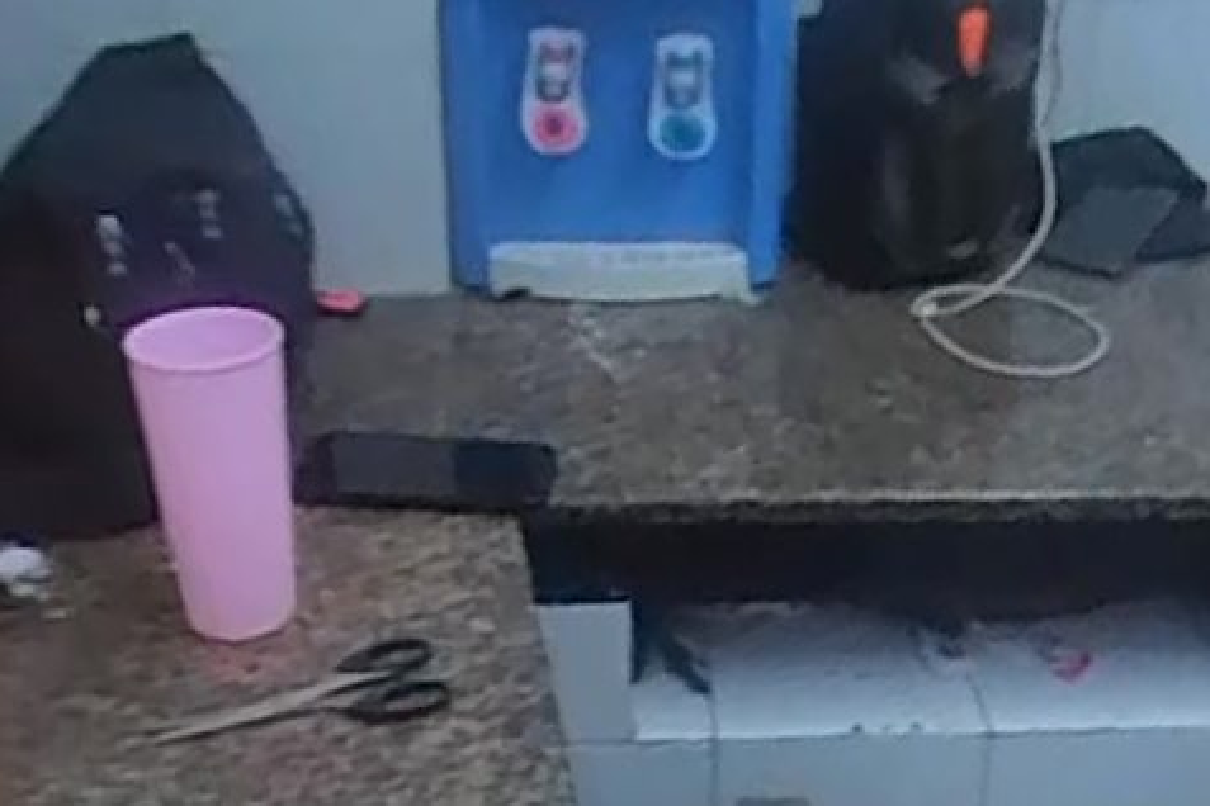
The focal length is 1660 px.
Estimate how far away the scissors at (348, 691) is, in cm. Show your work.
Edges: (143, 733), (452, 689)
Physical size parallel to the image plane ≈ 16.2 cm
Apparent size = √((452 - 143)² + (733 - 689)²) = 312 px
Distance = focal length × physical size / apparent size = 1660 × 16.2 / 312 = 86.2 cm
